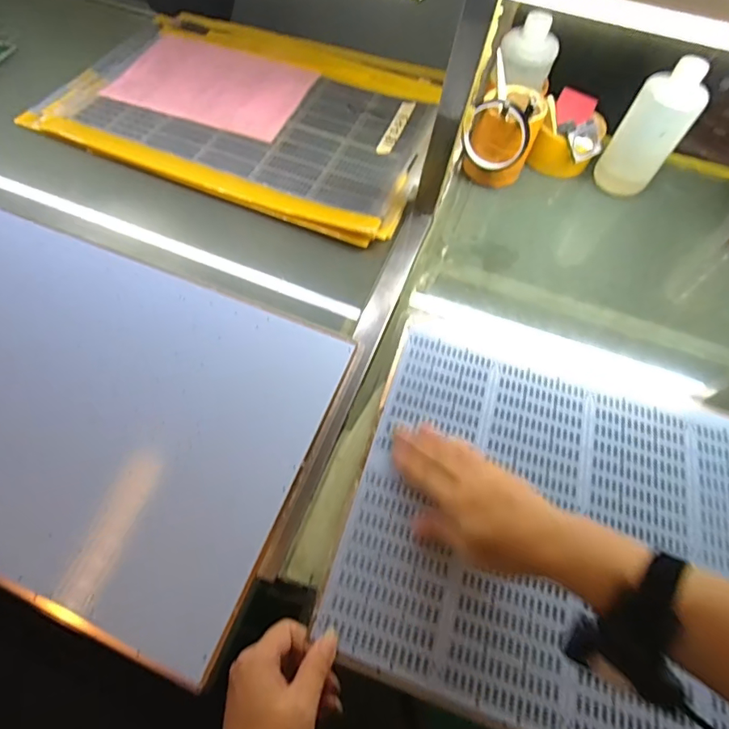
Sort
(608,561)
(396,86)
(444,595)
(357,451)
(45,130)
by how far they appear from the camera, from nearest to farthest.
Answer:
1. (608,561)
2. (444,595)
3. (357,451)
4. (45,130)
5. (396,86)

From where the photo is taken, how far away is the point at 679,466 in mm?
514

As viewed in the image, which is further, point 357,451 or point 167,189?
point 167,189

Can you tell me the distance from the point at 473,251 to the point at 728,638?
1.526 feet

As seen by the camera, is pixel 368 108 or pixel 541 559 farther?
pixel 368 108

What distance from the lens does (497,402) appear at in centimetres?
52.6

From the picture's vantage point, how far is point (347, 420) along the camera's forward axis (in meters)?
0.496

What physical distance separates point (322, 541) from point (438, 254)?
0.382 m

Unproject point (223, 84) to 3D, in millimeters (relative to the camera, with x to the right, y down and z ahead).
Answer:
(-230, -454, 743)

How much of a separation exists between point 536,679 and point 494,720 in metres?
0.047

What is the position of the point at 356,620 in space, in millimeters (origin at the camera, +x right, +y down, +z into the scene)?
(-9, 211, 408)

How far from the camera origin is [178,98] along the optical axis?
27.99 inches

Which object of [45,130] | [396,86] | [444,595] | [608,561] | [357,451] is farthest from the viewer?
[396,86]

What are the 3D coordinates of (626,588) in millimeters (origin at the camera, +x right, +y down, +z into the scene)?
(164, 142, 327)

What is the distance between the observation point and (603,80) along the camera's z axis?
25.84 inches

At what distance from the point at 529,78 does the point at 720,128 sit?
26.40 inches

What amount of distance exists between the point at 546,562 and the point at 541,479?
0.142 meters

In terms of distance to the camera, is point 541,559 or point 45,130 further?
point 45,130

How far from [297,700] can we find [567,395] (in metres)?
0.389

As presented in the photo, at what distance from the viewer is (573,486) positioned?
1.608ft

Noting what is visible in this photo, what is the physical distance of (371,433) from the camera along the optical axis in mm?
493

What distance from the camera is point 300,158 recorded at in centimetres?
66.8

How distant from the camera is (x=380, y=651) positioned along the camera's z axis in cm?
40.0
